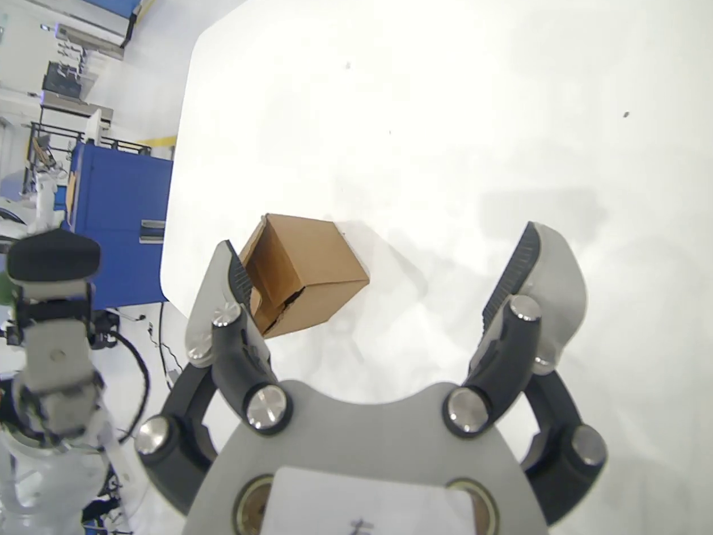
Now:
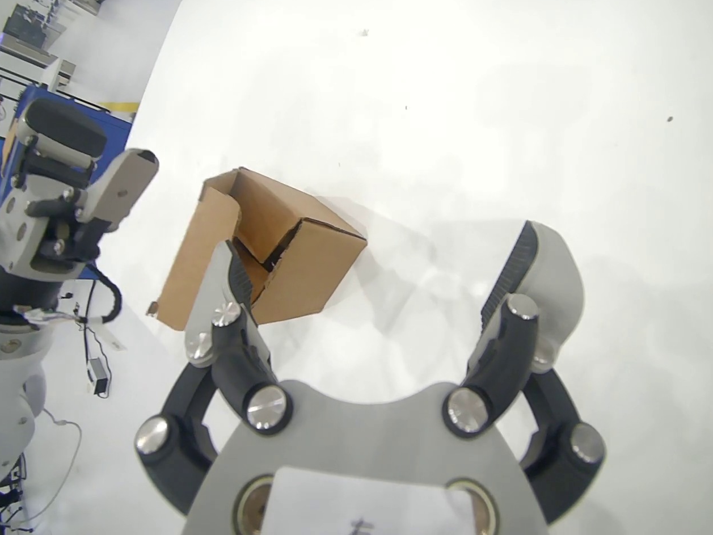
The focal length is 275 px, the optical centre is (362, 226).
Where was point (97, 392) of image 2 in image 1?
hidden
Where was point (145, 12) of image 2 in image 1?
[165, 49]
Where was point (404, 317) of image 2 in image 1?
[416, 322]
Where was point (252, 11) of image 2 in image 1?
[255, 54]
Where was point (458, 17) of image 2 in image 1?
[432, 41]
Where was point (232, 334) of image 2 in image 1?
on the gripper
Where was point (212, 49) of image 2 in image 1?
[228, 94]
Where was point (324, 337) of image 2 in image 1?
[353, 343]
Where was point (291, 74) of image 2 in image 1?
[297, 111]
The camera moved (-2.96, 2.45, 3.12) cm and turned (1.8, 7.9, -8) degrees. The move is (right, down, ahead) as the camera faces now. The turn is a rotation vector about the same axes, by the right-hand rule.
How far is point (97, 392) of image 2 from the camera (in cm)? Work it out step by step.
Match in image 1: hidden, so can't triangulate
Estimated depth: about 183.4 cm
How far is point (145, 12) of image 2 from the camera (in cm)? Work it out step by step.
Match in image 1: (165, 49)
Lens distortion: too large to triangulate
Estimated depth: about 302.0 cm
